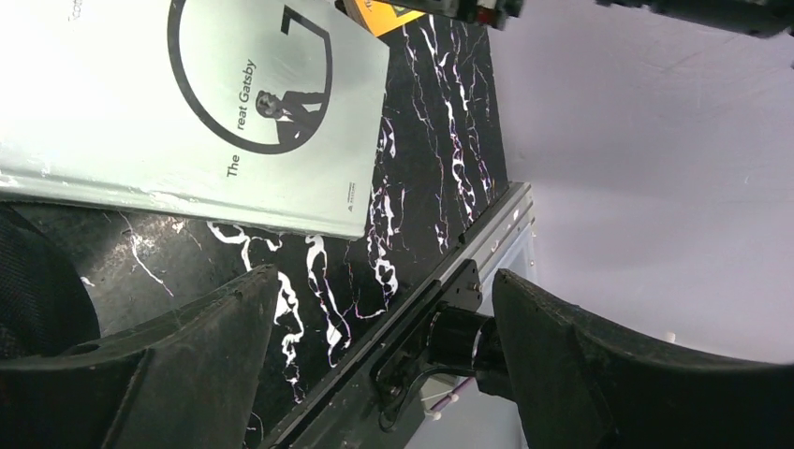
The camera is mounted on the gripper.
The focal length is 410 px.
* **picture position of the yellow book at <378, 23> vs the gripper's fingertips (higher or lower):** higher
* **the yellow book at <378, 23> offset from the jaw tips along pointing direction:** 9.4 inches
